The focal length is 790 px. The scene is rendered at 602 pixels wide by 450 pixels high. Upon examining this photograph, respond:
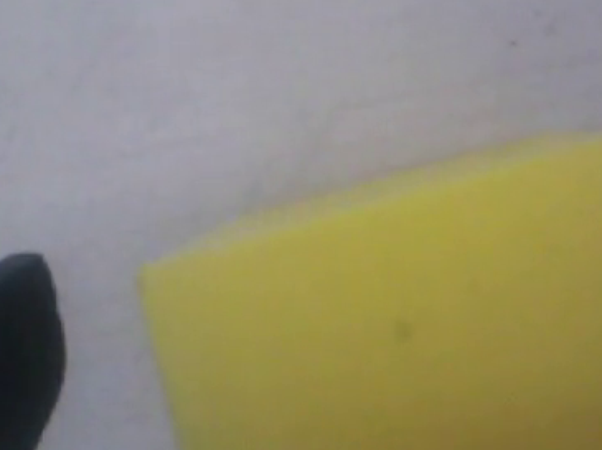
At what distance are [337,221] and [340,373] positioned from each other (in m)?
0.017

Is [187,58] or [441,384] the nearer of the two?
[441,384]

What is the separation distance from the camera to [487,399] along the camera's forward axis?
0.092 m

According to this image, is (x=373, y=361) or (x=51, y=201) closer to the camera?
(x=373, y=361)

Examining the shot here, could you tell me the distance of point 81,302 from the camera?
0.522 ft

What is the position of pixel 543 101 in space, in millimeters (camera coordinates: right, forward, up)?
(46, 147, 23)

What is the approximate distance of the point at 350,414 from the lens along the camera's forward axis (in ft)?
0.308

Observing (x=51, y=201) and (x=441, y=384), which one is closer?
(x=441, y=384)

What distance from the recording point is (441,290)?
0.302 feet

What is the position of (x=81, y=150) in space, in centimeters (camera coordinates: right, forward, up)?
(-4.2, 15.7, 1.5)

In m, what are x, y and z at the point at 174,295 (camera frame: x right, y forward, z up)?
(-0.015, 0.096, -0.008)

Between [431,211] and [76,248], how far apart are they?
0.290ft

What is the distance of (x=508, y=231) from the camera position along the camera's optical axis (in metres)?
0.091

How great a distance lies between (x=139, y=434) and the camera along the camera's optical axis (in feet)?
0.522

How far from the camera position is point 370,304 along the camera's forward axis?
3.67 inches

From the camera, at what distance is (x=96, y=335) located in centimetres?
15.9

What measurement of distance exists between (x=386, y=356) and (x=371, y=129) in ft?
0.220

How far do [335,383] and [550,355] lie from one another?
0.082ft

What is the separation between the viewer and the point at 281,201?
6.05 inches

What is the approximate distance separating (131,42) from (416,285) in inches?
3.50
